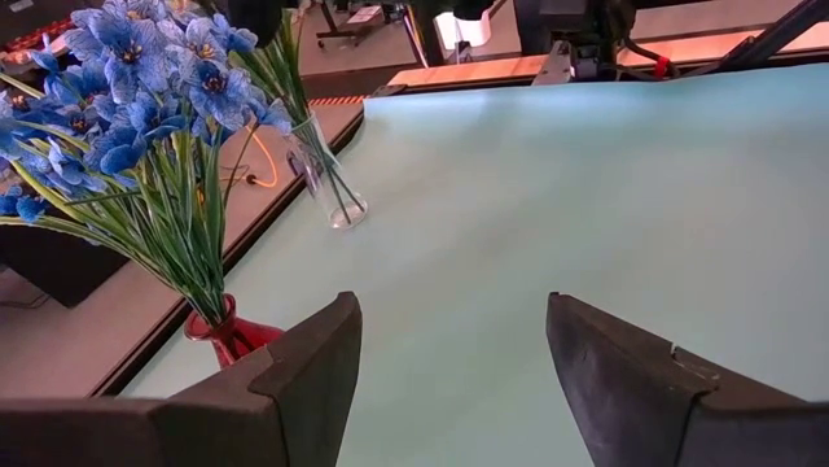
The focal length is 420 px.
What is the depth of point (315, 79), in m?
3.656
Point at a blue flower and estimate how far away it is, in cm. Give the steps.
Pixel: (131, 38)
Opposite edges: (107, 59), (162, 41)
Span in the image = √((162 - 107)² + (59 - 41)²) = 58 px
True span ≈ 2.5 cm
Depth = focal length × true span / span in the image = 420 × 2.5 / 58 = 18.1 cm
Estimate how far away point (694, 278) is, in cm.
32.8
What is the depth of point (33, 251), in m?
2.077
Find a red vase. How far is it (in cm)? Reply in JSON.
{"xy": [240, 336], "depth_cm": 33.9}
